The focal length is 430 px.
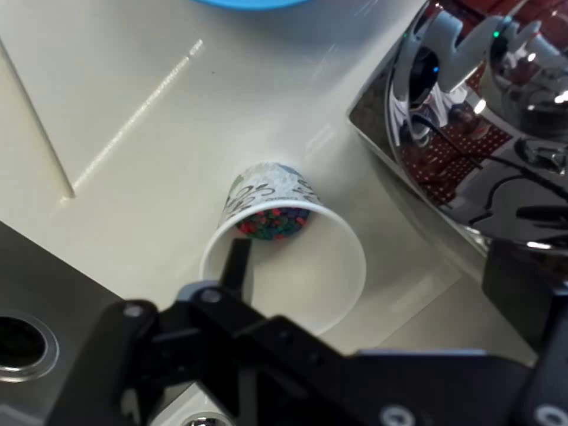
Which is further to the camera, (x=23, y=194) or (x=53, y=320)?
(x=53, y=320)

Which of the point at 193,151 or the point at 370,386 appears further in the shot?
the point at 193,151

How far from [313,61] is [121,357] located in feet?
0.84

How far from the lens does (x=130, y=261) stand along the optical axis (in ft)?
1.14

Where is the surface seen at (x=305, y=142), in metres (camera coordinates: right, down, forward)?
(0.016, -0.053, 0.325)

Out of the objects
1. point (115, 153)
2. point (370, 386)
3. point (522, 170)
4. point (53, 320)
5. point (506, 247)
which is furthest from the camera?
point (53, 320)

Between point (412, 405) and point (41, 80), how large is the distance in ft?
1.00

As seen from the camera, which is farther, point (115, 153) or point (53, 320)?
point (53, 320)

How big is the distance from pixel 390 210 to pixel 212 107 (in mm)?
164

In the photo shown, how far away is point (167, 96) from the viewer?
300mm

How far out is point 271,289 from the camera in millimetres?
364

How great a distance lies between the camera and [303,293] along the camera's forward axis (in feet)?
1.12

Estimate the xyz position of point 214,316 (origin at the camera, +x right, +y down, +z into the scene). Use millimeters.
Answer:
(-17, 26, 109)

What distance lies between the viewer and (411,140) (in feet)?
0.64

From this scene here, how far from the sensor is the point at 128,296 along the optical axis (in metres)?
0.36

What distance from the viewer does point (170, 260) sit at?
0.35 metres

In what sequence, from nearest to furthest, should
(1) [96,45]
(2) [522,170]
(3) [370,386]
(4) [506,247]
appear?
(3) [370,386]
(4) [506,247]
(2) [522,170]
(1) [96,45]

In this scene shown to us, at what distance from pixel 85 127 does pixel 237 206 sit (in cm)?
13.6

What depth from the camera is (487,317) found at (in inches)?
16.66

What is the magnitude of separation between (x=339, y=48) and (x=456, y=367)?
0.25m

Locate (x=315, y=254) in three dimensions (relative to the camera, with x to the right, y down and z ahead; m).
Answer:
(0.026, 0.034, 0.360)

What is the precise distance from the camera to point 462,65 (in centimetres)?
18.2
